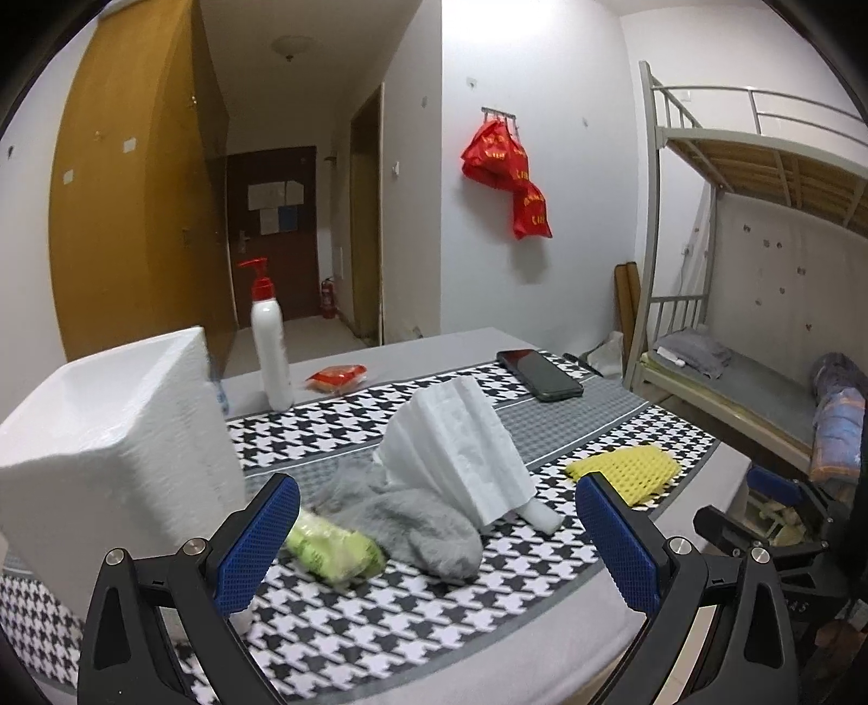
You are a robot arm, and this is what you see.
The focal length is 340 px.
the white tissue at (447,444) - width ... 9.7 centimetres
